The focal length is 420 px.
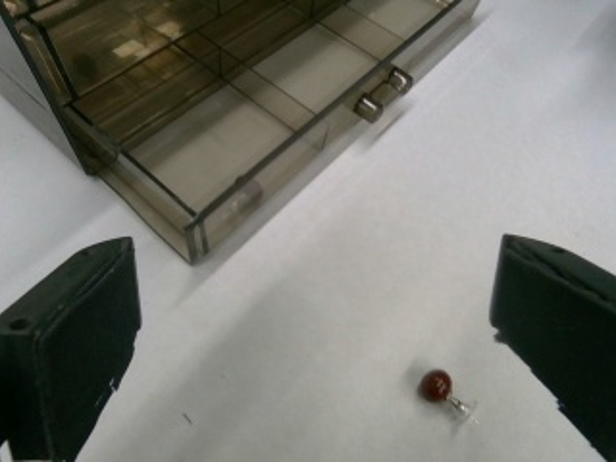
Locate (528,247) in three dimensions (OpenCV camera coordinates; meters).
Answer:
(0.042, 0.003, 0.084)

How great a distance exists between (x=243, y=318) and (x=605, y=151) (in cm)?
19.3

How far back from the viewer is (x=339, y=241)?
171mm

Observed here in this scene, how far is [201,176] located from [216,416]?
9.6cm

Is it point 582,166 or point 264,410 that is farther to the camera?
point 582,166

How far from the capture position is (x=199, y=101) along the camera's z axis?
7.78 inches

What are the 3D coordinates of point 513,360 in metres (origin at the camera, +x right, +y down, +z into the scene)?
(0.073, 0.046, 0.155)

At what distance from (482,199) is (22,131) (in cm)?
20.9

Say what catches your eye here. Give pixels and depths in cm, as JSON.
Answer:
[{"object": "small red pin", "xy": [439, 385], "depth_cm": 13.8}]

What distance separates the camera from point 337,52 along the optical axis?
0.750 feet

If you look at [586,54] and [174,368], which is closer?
[174,368]

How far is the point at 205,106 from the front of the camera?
0.197 meters

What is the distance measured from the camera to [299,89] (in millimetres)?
211

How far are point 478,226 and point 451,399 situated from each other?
0.075 metres

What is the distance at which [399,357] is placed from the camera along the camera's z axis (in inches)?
5.92

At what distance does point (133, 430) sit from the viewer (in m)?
0.127

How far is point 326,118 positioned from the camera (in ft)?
0.549

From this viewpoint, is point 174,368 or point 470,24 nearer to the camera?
point 174,368
